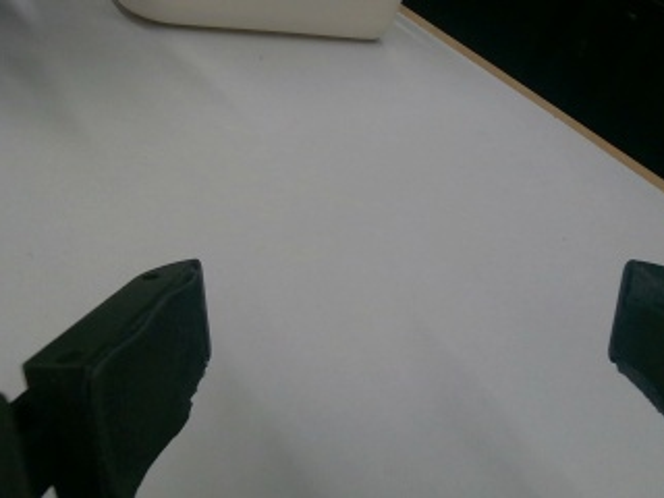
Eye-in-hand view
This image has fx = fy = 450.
Question: depth from camera for pixel (330,154)
A. 26.5 centimetres
B. 12.4 centimetres
C. 5.8 centimetres
Answer: A

Question: Tell me if pixel (77,194) is nearer to the camera than 40 centimetres.
A. Yes
B. No
Answer: A

Question: Pick the farther one: pixel (339,106) or pixel (430,316).
A. pixel (339,106)
B. pixel (430,316)
Answer: A

Question: Which of these two is further from the camera: pixel (401,100), pixel (407,347)?
A. pixel (407,347)
B. pixel (401,100)
Answer: B

Question: If I'm looking through this camera, how far away is pixel (409,137)?
A. 6.8 centimetres
B. 66.0 centimetres
C. 30.9 centimetres
D. 14.4 centimetres
Answer: C

Question: I need the actual distance from pixel (77,194) to pixel (330,154), not the on-screen one.
A. 5.7 centimetres
B. 13.1 centimetres
C. 8.7 centimetres
Answer: B

Question: Can you estimate how far pixel (339,106) is from pixel (407,347)?
A. 9.4 centimetres
B. 19.4 centimetres
C. 4.6 centimetres
D. 2.2 centimetres
Answer: B

